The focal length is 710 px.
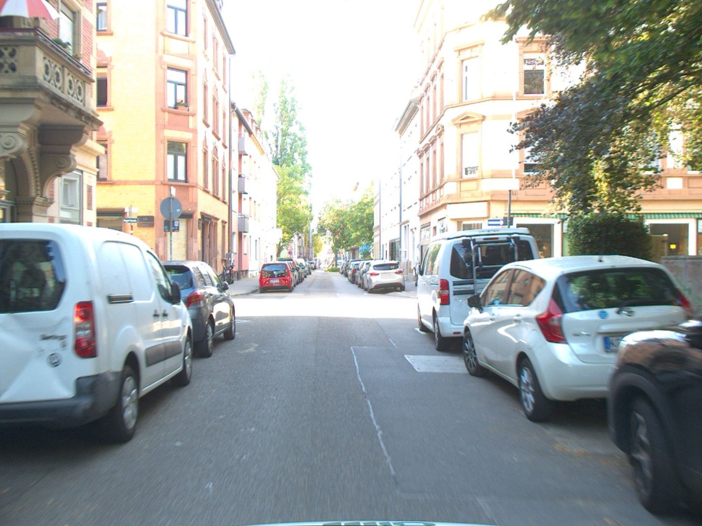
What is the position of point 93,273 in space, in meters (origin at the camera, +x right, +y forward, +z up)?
(-1.98, 5.41, -0.08)

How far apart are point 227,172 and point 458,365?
35.6 m

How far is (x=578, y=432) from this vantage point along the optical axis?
21.2 feet

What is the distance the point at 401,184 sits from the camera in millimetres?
53729

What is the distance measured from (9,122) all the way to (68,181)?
18.1 feet

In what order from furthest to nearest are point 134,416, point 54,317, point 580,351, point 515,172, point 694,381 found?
point 515,172 > point 580,351 > point 134,416 > point 54,317 > point 694,381

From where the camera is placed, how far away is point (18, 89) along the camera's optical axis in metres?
12.2

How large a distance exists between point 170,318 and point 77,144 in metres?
8.76

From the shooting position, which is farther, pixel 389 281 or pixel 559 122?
pixel 389 281

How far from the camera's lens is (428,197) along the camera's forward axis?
132 ft

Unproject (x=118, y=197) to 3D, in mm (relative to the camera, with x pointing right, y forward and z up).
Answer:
(-10743, 32558, 2889)

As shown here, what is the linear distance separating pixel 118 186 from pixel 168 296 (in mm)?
26356

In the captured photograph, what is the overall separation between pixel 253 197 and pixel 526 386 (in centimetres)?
5430

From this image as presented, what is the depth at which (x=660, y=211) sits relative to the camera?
31055mm

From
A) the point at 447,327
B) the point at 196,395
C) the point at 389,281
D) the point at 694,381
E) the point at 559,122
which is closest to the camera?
the point at 694,381

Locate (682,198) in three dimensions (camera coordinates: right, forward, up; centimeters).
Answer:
(1442, 3102, 267)

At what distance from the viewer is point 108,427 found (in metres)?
5.82

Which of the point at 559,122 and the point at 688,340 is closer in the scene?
the point at 688,340

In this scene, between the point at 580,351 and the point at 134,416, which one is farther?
the point at 580,351

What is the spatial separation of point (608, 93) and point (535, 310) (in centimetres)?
608

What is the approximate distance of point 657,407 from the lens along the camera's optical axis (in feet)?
14.6

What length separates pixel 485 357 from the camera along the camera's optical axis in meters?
9.14

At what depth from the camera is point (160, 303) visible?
722 centimetres
